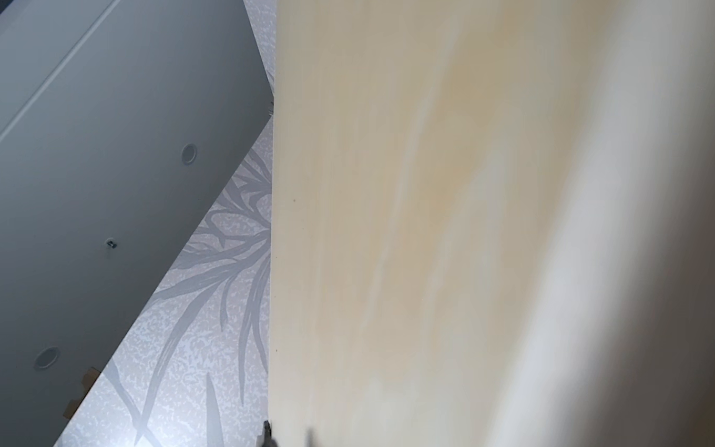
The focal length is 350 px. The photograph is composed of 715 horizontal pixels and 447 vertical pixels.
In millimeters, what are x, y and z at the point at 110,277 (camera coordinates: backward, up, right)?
(-1880, -286, -1417)

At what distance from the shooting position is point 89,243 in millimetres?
1700

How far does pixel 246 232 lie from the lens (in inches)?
33.50

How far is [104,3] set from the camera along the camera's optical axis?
1.418 m

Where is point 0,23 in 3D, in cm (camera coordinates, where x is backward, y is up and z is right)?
(-116.6, 65.1, -125.1)

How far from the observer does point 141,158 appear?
1802 mm

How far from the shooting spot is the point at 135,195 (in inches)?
72.84

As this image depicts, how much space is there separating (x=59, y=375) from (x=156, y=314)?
1691 mm

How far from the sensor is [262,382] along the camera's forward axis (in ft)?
2.392

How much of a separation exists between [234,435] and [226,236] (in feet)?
1.369

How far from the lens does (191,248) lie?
838mm

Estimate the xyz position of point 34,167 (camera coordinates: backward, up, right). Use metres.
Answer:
(-1.362, 0.218, -1.341)

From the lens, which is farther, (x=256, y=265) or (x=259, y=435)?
(x=256, y=265)

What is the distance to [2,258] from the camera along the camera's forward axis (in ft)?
4.452

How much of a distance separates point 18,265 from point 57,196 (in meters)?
0.332

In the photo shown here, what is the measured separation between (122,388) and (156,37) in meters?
1.560

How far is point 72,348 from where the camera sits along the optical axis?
181.4 centimetres

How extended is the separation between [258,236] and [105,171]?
1302mm

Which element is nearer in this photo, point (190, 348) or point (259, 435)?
point (259, 435)

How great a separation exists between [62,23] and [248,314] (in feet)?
4.519
